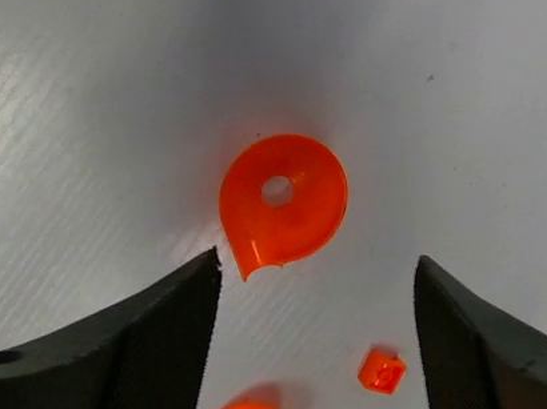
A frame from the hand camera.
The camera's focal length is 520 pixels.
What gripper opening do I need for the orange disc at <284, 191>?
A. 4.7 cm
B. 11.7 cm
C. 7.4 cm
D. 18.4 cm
A
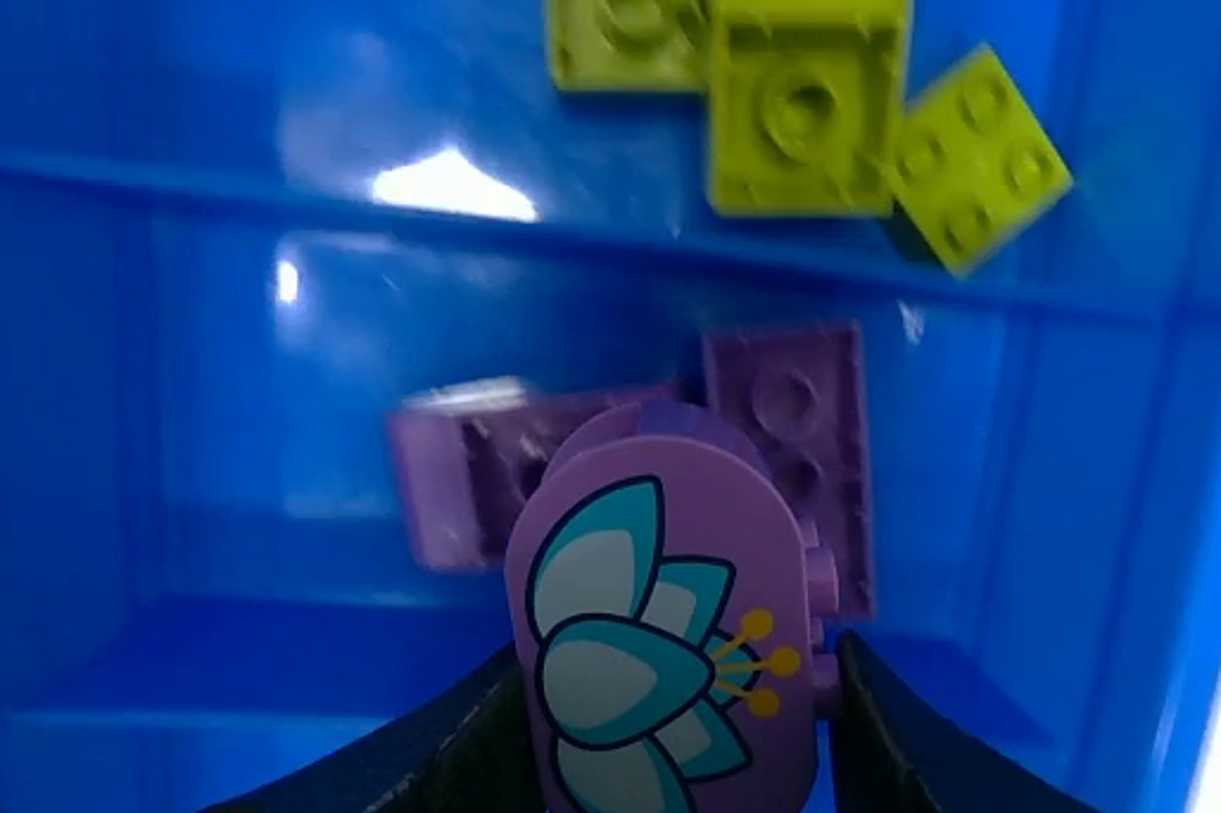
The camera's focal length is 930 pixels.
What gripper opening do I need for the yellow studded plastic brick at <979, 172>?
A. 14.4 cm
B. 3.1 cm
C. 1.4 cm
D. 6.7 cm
B
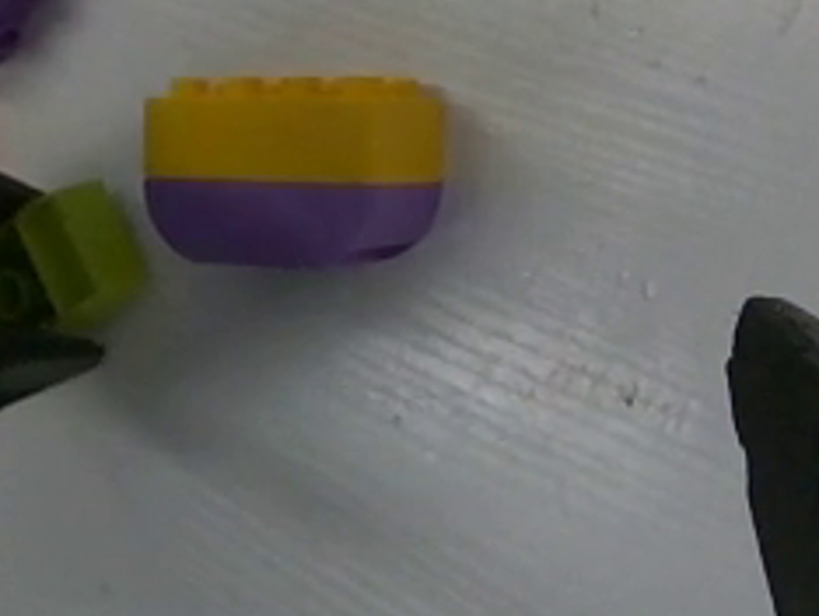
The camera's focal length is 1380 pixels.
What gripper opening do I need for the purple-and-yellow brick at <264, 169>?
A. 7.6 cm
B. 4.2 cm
B
